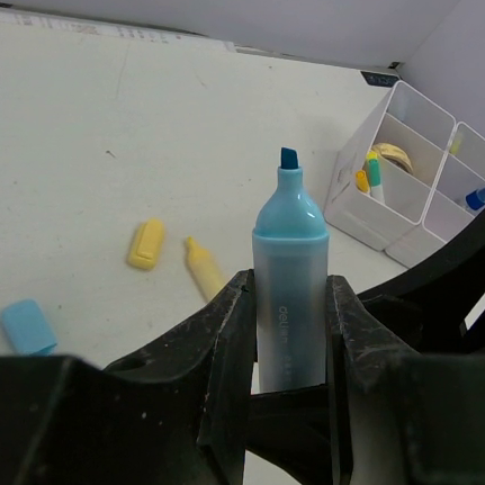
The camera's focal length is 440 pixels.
Q1. How wide do my fingers need to spread to hold the small blue-capped bottle @ column 290, row 236, in cm? Reply in plain English.
A1. Roughly 2.2 centimetres.

Q2. How wide does the hand have to open to take the small yellow block @ column 145, row 247, in cm? Reply in plain English.
A2. Around 2.3 centimetres, I'd say.

Q3. So how long's the small yellow block @ column 145, row 247, in cm? Reply in plain English.
A3. Best guess, 4.7 centimetres.

Q4. Depth to the small yellow block @ column 145, row 247, please. (Unit: cm) Reply in plain English.
A4. 38.4 centimetres or so.

